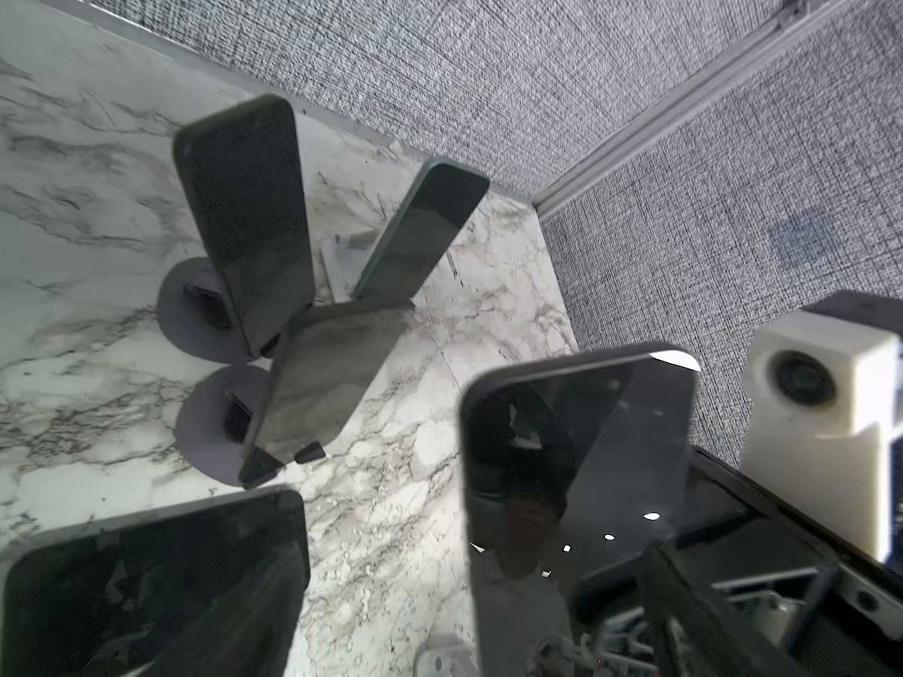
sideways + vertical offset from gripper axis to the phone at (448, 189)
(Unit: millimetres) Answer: Left 12 mm and up 59 mm.
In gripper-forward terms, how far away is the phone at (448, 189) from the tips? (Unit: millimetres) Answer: About 258 mm.
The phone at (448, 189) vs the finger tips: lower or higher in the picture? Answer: Higher.
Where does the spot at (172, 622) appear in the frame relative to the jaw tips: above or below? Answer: Below.
